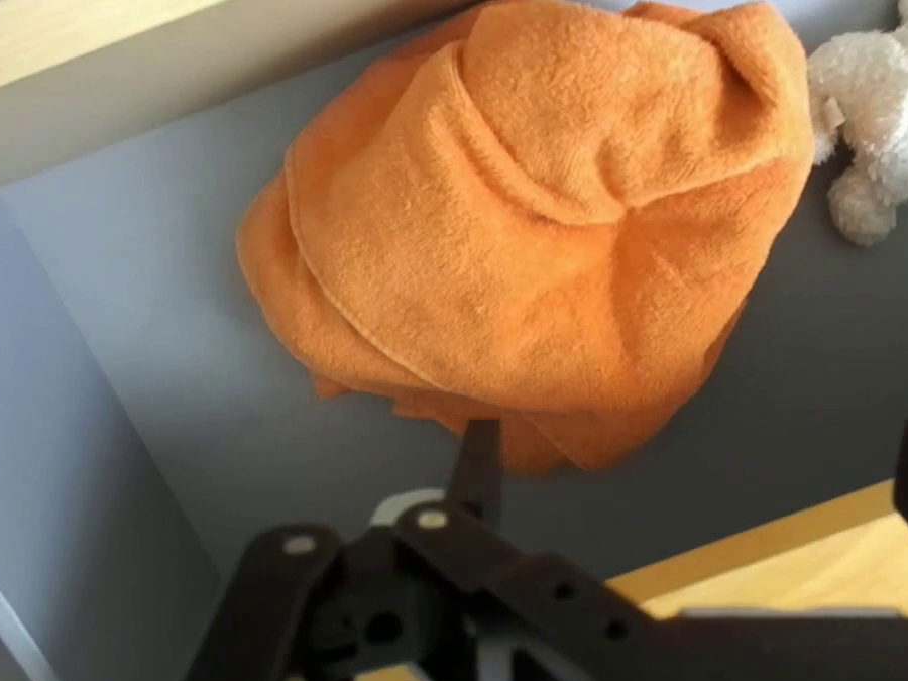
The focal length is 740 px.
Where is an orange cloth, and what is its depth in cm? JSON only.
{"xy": [515, 220], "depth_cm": 32.5}
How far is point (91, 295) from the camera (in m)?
0.44
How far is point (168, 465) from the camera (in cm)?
46.6
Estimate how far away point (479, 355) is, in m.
0.34
